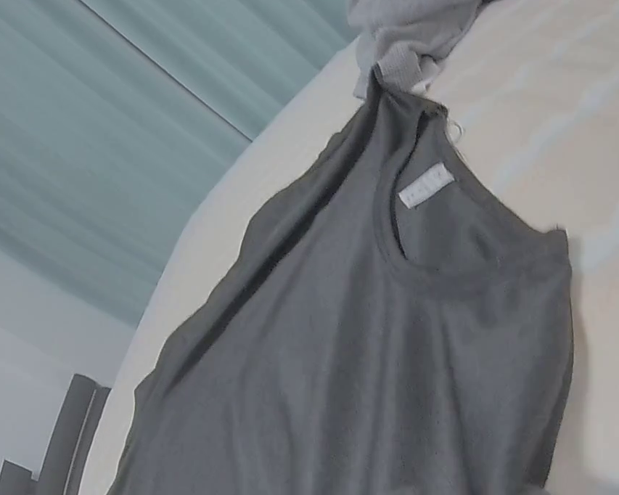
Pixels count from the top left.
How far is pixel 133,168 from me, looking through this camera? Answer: 75.9 inches
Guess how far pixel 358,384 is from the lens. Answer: 6.5 inches
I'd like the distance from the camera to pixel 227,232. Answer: 26.9 inches
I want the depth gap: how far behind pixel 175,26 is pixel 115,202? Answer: 22.7 inches
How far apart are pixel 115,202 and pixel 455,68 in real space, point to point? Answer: 83.0 inches
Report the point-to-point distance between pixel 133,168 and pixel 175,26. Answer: 28.2 inches
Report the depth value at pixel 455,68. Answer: 12.5 inches
